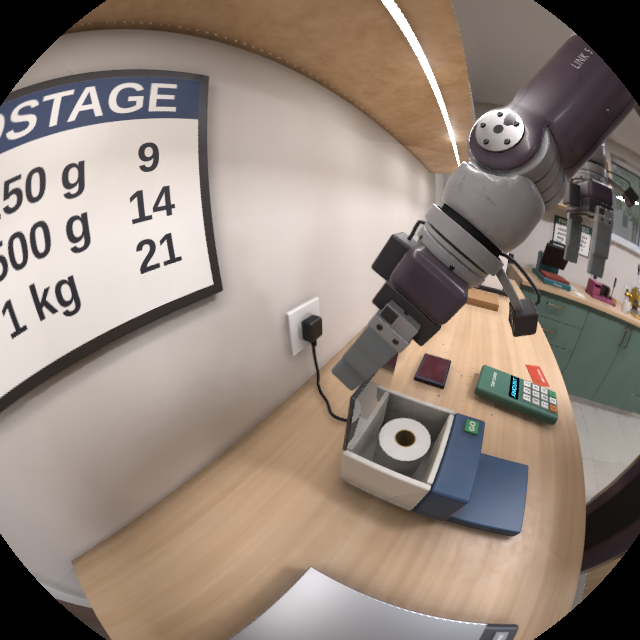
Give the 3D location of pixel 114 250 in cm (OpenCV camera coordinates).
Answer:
(-17.6, -5.9, 13.7)

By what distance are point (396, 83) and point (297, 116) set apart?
20.4 cm

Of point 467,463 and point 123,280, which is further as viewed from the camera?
point 467,463

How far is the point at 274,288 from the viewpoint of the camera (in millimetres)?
337

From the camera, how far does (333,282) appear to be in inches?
18.49

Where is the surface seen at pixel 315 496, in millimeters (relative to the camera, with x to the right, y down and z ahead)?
(-6, 240, 252)

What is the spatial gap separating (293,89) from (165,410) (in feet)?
1.625

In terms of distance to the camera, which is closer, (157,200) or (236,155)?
(157,200)

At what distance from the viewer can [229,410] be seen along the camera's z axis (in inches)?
12.28

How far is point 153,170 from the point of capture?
0.141 meters

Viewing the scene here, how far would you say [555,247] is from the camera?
97.9 cm

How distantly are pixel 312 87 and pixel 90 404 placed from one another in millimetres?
553

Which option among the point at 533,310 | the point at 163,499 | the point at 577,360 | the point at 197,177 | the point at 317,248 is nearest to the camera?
the point at 533,310

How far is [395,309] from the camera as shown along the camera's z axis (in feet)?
0.482

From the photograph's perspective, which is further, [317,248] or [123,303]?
[317,248]

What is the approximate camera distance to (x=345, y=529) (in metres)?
0.205

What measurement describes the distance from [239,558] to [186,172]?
436 mm

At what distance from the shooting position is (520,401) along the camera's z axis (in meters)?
0.313

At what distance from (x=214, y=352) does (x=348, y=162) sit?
0.440m

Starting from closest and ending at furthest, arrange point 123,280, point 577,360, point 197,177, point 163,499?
point 123,280 < point 197,177 < point 163,499 < point 577,360

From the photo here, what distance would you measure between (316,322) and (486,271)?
0.294 metres

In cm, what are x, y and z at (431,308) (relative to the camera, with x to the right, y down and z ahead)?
(7.0, -0.7, 13.5)

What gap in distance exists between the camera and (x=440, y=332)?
24.26 inches
